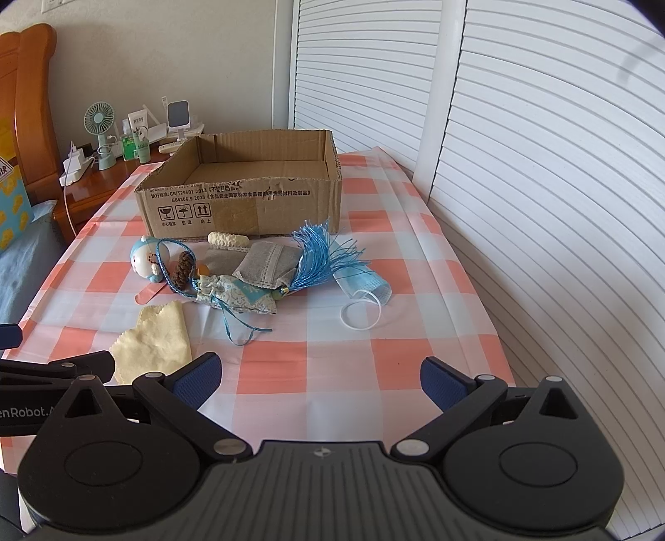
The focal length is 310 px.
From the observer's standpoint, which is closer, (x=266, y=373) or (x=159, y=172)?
(x=266, y=373)

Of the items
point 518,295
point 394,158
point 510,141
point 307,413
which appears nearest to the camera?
point 307,413

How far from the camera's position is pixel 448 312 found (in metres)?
0.291

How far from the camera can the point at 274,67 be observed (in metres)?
0.899

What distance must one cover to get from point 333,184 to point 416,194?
213mm

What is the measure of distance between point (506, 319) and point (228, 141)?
557mm

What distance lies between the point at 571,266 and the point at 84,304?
23.09 inches

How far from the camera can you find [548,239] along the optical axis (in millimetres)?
323

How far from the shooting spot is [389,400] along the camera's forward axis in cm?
22.0

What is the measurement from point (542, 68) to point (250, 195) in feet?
1.299

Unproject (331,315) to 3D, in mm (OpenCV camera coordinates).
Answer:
(6, 28, 285)

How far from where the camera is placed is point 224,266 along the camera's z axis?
307mm

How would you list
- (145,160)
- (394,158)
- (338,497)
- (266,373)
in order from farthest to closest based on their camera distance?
(145,160) > (394,158) > (266,373) > (338,497)

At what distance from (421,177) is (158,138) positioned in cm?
77.5

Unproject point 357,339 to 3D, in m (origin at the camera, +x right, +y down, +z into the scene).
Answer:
(0.028, 0.047, 0.266)

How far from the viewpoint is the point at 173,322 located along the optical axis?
0.258 meters

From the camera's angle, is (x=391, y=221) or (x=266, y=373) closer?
(x=266, y=373)

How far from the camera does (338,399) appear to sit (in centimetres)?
22.0

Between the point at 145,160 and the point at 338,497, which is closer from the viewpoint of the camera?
the point at 338,497

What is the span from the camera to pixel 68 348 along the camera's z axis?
23.0cm

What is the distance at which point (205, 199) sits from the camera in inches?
12.73

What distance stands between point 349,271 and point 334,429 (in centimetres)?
14.7

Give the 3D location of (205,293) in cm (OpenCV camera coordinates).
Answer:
(-10.5, 0.8, 26.1)
